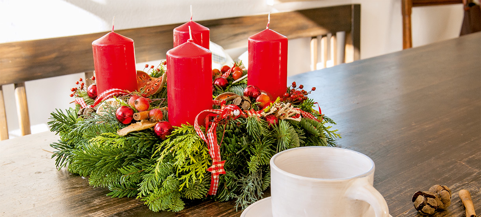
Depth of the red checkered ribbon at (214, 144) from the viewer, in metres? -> 0.705
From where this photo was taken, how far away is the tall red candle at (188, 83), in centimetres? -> 73.5
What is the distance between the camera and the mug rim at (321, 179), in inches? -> 21.8
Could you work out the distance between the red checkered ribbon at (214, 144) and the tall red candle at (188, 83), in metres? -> 0.089
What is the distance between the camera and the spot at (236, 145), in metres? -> 0.734
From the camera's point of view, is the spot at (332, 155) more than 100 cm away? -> no
